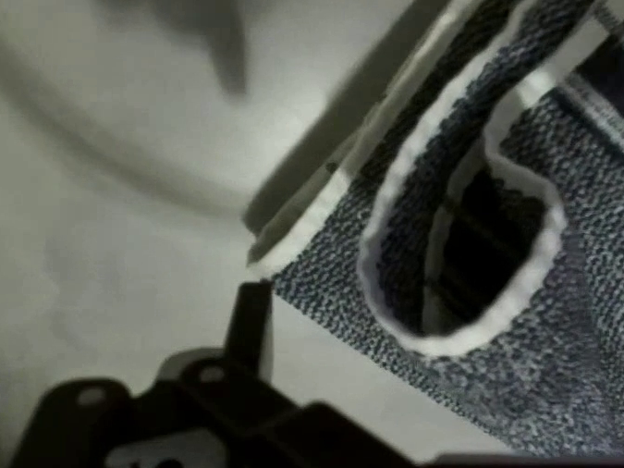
**Give me the difference in range between pixel 18,227 and pixel 256,375, the first being farther. Measure in metres. Roughly is fine.**
0.12 m

**From the camera's point of view, is pixel 500,96 or pixel 111,282 farther away?**
pixel 111,282

**How far off is pixel 438,466 from whoever took this picture? Measure in metres. Roughly is fine.**
0.10 m

